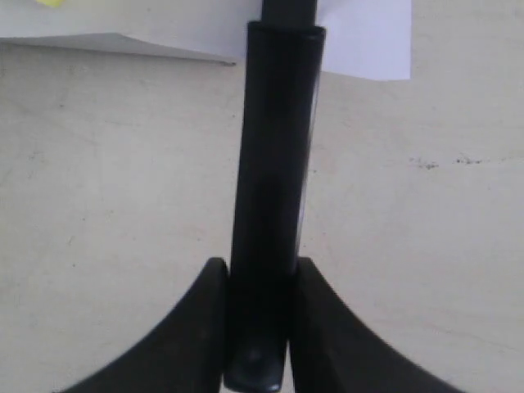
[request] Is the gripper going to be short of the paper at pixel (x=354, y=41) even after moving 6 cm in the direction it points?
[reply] Nope
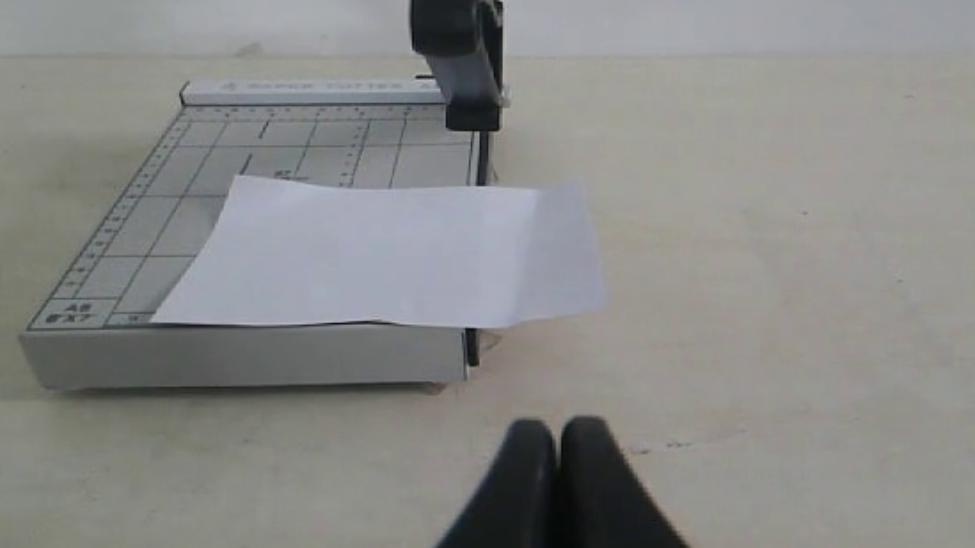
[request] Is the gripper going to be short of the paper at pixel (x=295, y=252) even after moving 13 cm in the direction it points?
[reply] Yep
